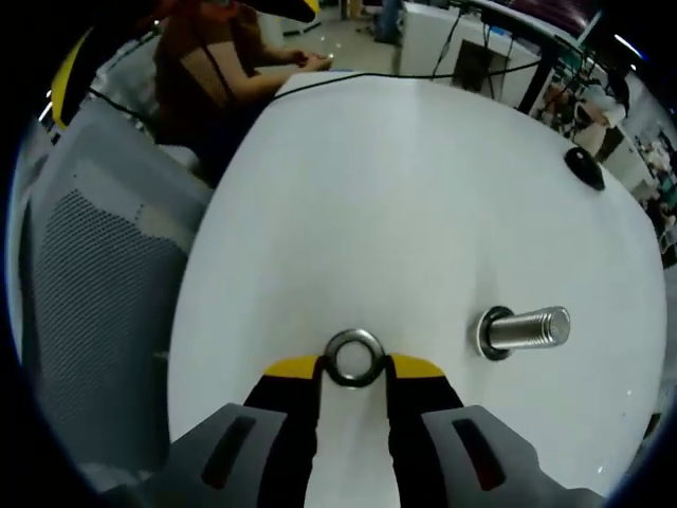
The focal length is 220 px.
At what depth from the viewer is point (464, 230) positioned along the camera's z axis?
149mm

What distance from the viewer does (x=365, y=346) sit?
0.12 metres

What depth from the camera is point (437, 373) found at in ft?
0.26

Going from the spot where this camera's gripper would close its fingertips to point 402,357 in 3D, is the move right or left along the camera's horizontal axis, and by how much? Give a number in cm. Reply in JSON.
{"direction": "right", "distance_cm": 2.3}

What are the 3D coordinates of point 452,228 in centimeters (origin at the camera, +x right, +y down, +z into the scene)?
(7.7, -2.2, 15.0)

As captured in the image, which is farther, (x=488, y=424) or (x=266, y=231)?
(x=266, y=231)

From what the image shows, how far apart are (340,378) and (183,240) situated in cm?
18.2

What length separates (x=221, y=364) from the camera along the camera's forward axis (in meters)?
0.12

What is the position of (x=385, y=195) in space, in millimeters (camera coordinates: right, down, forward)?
(30, -47, 161)

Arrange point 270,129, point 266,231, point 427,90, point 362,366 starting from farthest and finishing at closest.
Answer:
point 427,90
point 270,129
point 266,231
point 362,366

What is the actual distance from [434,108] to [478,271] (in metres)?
0.20

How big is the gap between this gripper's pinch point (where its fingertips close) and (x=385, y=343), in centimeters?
2.3

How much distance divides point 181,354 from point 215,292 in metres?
0.06

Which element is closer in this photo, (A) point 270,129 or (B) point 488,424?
(B) point 488,424

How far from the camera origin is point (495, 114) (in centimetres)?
20.6

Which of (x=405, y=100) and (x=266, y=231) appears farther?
(x=405, y=100)

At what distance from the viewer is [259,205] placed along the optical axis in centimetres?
16.4

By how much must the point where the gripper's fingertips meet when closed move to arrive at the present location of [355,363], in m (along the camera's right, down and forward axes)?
(0.002, 0.000, -0.003)

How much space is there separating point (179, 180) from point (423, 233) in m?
0.20

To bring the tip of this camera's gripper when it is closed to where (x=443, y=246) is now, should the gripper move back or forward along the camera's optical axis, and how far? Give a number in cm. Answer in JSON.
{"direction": "forward", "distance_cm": 2.0}

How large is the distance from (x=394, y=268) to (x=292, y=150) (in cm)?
13.7

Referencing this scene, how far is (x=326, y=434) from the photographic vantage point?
0.349 ft

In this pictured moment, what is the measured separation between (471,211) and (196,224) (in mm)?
241

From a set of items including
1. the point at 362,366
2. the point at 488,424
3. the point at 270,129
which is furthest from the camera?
the point at 270,129

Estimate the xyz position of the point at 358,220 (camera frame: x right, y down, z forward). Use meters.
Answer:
(0.009, -0.026, 0.155)

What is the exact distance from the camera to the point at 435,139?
0.18m

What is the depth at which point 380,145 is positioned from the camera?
18.0 centimetres
